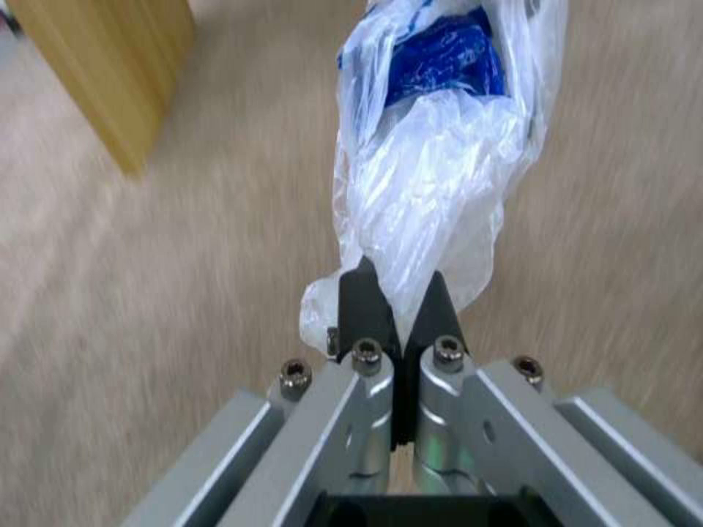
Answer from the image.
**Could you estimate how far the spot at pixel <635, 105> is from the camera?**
15.6in

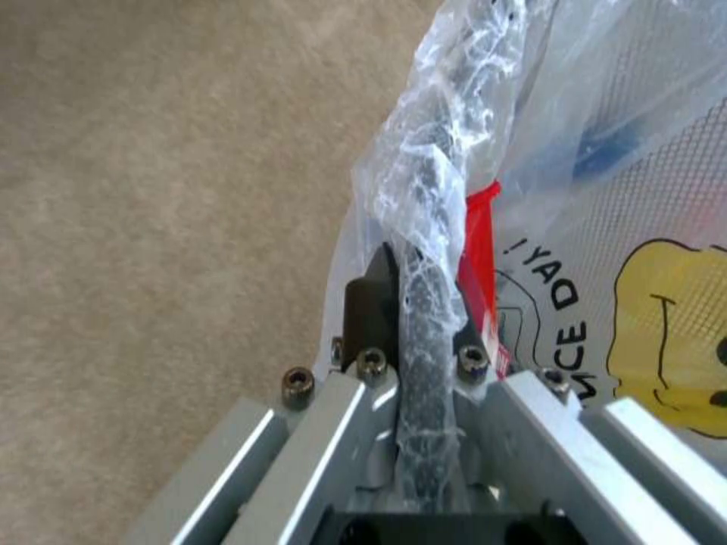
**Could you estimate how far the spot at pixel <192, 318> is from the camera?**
17.6in

